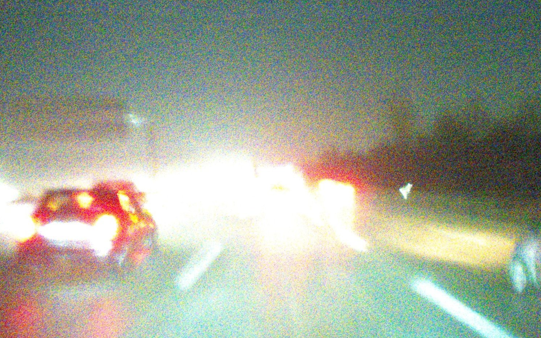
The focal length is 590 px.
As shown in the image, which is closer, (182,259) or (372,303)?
(372,303)

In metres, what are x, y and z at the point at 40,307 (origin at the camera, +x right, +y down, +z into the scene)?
(-3.08, 1.77, 7.98)

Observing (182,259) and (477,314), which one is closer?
(477,314)

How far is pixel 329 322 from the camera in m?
6.61

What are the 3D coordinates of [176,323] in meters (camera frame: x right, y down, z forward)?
(-1.04, 1.65, 6.59)

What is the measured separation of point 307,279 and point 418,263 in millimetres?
2964

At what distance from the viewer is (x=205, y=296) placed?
26.8 feet

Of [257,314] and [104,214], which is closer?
[257,314]

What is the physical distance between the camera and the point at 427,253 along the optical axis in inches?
544

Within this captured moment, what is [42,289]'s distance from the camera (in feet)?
27.1

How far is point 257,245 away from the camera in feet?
49.1

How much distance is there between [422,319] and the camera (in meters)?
6.74

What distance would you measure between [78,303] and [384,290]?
4.33 metres

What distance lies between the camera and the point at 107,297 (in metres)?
8.17

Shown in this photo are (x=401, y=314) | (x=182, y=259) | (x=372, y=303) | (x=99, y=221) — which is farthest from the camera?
(x=182, y=259)

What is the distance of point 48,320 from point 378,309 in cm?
393

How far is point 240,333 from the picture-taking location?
627cm

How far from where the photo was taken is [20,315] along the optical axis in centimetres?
711

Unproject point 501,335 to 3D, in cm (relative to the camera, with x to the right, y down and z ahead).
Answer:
(244, 167, 608)

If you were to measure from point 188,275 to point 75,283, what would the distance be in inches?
73.1

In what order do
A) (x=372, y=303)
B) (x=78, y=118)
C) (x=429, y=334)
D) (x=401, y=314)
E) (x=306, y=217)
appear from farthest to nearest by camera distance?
1. (x=78, y=118)
2. (x=306, y=217)
3. (x=372, y=303)
4. (x=401, y=314)
5. (x=429, y=334)

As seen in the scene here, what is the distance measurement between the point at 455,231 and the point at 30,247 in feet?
50.3

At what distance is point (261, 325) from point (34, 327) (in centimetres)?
245
